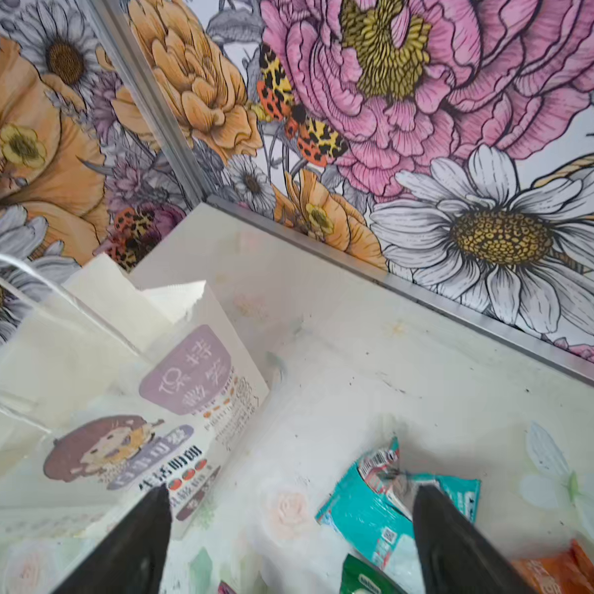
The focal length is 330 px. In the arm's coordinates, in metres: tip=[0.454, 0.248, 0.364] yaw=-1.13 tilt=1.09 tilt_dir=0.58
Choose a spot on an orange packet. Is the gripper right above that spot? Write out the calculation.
Orange packet: at (563, 574)
Where the gripper would land: (364, 546)
Offset right in the picture ≈ 0.173 m
Offset up in the picture ≈ -0.022 m
Picture right, in the arm's axes = (cos(yaw), sin(yaw)) = (cos(-1.13), sin(-1.13)) = (0.427, -0.904)
Picture up, in the arm's axes = (-sin(yaw), cos(yaw)) = (0.904, 0.427)
Move = offset right × picture right + offset up × picture up = 0.173 × (0.427, -0.904) + (-0.022) × (0.904, 0.427) = (0.054, -0.166) m
New position = tip + move = (0.454, 0.248) + (0.054, -0.166) = (0.508, 0.082) m
Length of the move = √(0.054² + (-0.166)²) = 0.175 m
Lined up (within 0.02 m)? 0.175 ≥ 0.02, so no
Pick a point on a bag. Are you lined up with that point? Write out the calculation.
Bag: at (137, 401)
Where the gripper would land: (364, 546)
Offset right in the picture ≈ -0.150 m
Offset up in the picture ≈ 0.085 m
Picture right, in the arm's axes = (cos(yaw), sin(yaw)) = (cos(-1.13), sin(-1.13)) = (0.427, -0.904)
Picture up, in the arm's axes = (-sin(yaw), cos(yaw)) = (0.904, 0.427)
Move = offset right × picture right + offset up × picture up = -0.150 × (0.427, -0.904) + 0.085 × (0.904, 0.427) = (0.013, 0.172) m
New position = tip + move = (0.454, 0.248) + (0.013, 0.172) = (0.467, 0.420) m
Length of the move = √(0.013² + 0.172²) = 0.172 m
Lined up (within 0.02 m)? 0.172 ≥ 0.02, so no
